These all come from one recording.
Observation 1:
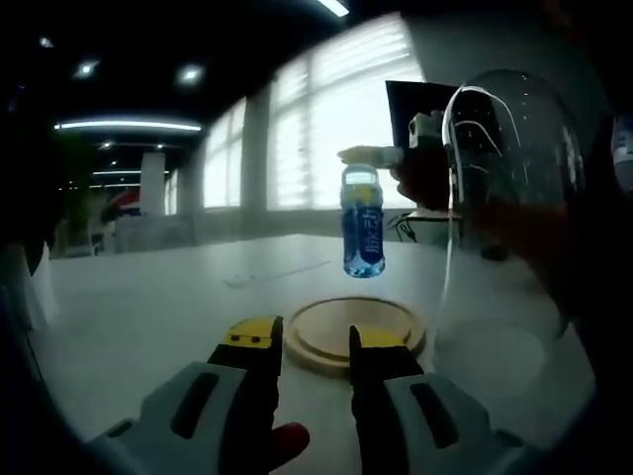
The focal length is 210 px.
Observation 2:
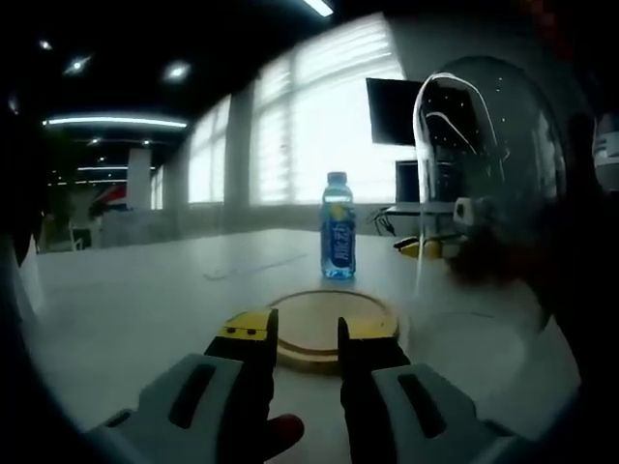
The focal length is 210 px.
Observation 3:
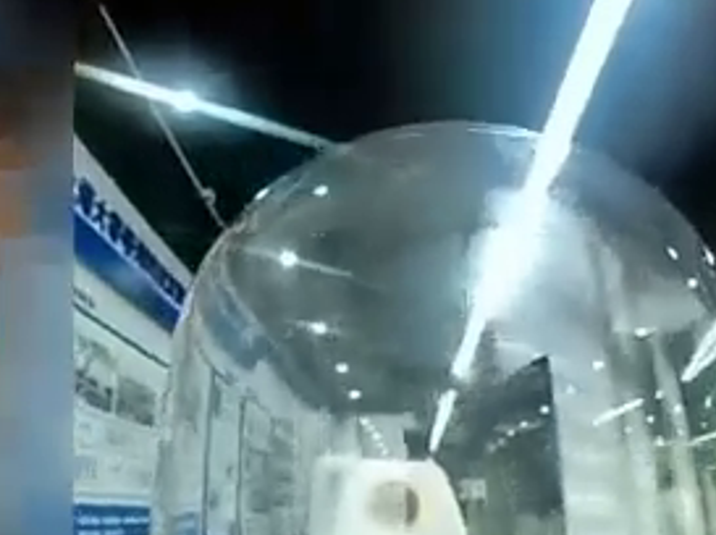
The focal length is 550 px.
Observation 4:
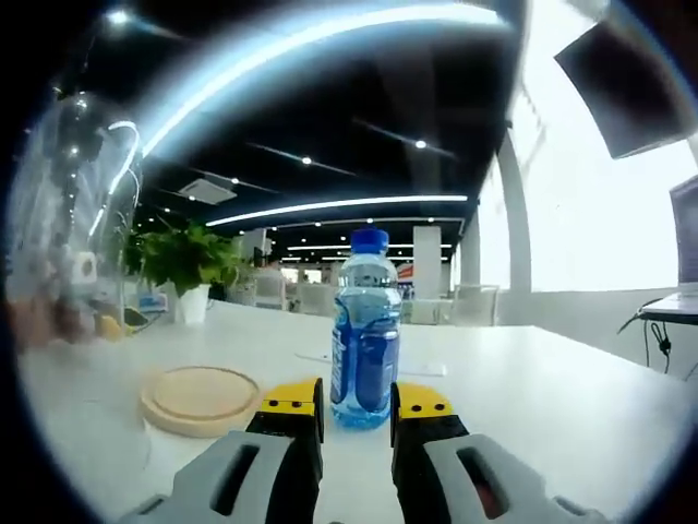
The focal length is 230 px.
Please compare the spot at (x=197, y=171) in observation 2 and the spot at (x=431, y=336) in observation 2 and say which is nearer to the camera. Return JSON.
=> {"answer": "spot at (x=431, y=336) in observation 2"}
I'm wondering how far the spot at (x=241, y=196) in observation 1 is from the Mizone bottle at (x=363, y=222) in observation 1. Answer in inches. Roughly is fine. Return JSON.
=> {"answer_in": 112}
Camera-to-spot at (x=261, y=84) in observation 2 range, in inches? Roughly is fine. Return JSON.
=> {"answer_in": 86}
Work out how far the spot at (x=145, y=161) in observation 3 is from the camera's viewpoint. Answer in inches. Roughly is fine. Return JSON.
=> {"answer_in": 112}
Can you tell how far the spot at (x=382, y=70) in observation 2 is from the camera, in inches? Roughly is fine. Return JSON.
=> {"answer_in": 50}
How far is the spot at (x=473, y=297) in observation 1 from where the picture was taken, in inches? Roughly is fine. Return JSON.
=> {"answer_in": 11}
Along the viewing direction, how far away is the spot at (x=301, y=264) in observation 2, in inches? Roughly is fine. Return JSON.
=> {"answer_in": 21}
